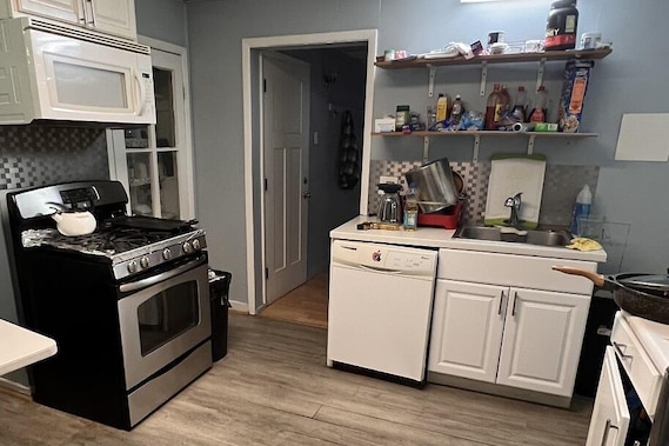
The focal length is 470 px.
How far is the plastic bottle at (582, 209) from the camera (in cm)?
273.4
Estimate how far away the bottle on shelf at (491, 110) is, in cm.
278.7
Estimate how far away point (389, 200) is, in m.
2.928
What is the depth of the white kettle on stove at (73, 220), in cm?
245.5
